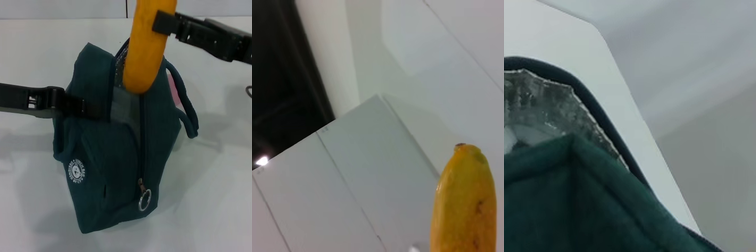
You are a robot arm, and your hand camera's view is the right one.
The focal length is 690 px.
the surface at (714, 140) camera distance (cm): 159.7
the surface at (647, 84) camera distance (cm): 120.2
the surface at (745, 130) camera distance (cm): 157.9
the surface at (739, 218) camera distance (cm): 158.6
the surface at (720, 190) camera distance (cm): 159.5
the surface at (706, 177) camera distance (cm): 160.2
